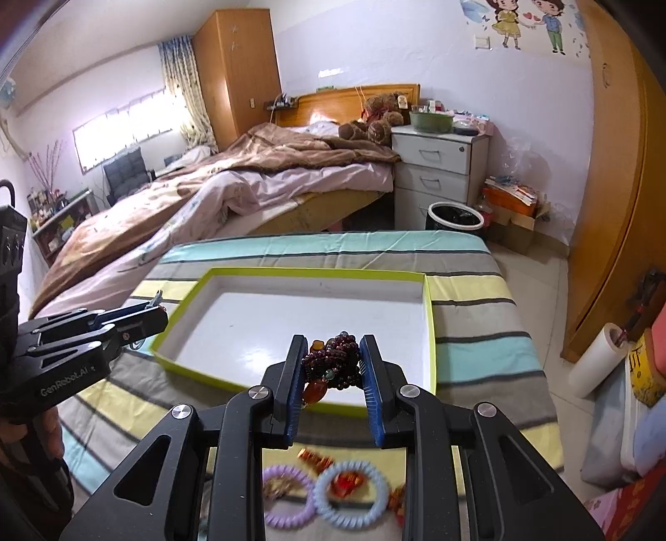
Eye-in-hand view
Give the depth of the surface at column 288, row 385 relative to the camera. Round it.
Depth: 8 cm.

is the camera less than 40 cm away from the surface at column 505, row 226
No

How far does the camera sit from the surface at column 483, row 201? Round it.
Approximately 109 cm.

